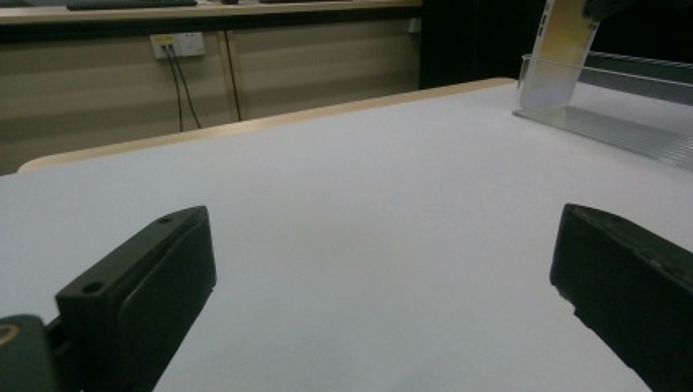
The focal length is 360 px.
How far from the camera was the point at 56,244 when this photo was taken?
0.805 ft

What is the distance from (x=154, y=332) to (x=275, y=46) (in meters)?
1.552

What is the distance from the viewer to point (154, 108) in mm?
1299

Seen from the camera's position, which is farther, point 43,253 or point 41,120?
point 41,120

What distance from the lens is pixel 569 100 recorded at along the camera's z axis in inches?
15.61

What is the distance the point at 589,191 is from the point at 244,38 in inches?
54.33

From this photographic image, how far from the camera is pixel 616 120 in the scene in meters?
0.365

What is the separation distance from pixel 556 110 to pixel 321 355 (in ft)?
1.300

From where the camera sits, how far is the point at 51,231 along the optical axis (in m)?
0.257

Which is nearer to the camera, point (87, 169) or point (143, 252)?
point (143, 252)

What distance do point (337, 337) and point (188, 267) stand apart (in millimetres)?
118

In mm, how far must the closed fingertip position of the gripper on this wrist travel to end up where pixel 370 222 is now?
150

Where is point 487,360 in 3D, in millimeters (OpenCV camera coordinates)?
(67, 78, 168)

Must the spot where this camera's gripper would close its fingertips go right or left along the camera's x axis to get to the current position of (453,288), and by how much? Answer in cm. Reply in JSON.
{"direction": "right", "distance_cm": 5.2}

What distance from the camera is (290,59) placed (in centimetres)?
151.1

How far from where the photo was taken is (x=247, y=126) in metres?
0.494

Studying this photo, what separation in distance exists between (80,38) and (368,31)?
1.119 m

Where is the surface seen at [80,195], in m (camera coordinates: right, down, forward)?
(-0.226, -0.001, 0.298)

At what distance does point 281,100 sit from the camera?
62.17 inches

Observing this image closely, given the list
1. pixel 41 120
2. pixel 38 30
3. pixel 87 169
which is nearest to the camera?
pixel 87 169

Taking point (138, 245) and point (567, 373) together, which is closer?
point (138, 245)

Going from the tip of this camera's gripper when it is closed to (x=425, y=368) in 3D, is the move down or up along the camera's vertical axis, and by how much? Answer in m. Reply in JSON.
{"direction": "down", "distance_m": 0.073}

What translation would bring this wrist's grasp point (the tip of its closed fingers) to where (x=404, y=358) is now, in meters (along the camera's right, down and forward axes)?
(0.018, 0.070, 0.055)

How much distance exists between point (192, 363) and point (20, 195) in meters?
0.255

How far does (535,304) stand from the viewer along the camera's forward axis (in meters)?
0.196

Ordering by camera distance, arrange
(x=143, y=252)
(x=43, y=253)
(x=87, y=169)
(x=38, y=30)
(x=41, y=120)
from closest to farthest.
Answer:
1. (x=143, y=252)
2. (x=43, y=253)
3. (x=87, y=169)
4. (x=38, y=30)
5. (x=41, y=120)

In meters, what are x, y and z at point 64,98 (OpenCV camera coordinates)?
(-0.918, -0.317, 1.143)
